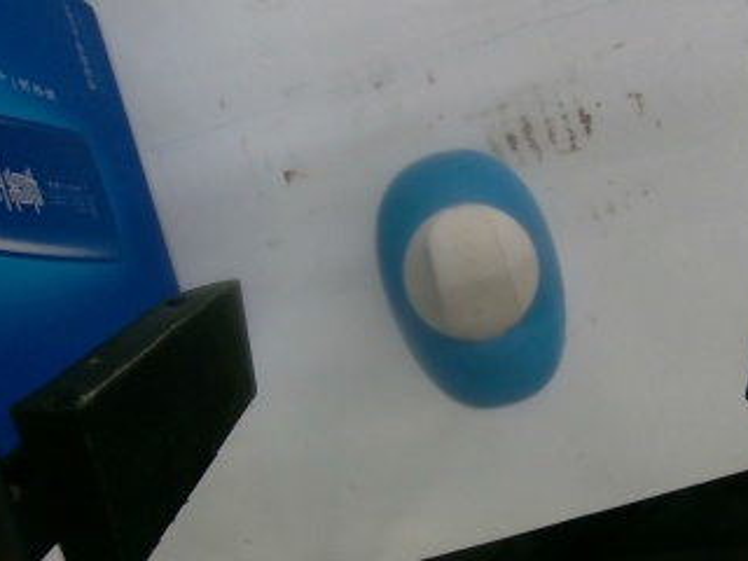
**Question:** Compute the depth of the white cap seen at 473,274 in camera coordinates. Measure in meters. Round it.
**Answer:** 0.11 m

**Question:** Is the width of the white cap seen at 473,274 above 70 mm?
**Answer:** nope

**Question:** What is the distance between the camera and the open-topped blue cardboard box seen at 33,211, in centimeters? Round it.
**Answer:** 21 cm

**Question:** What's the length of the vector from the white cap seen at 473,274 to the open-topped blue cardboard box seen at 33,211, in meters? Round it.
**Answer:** 0.21 m

